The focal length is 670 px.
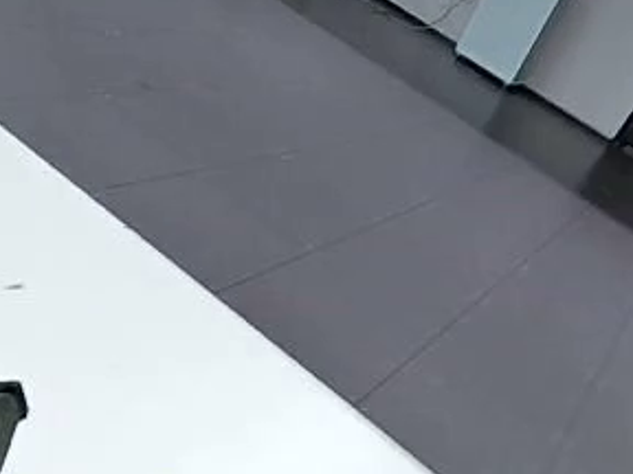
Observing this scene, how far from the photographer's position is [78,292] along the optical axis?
44.5cm

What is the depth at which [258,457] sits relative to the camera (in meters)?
0.381

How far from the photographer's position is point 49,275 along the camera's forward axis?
45.0 cm

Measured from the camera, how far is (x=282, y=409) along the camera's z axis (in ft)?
1.387

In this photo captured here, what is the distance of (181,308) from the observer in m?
0.473

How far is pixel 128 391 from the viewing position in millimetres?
389

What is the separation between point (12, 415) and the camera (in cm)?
9.7
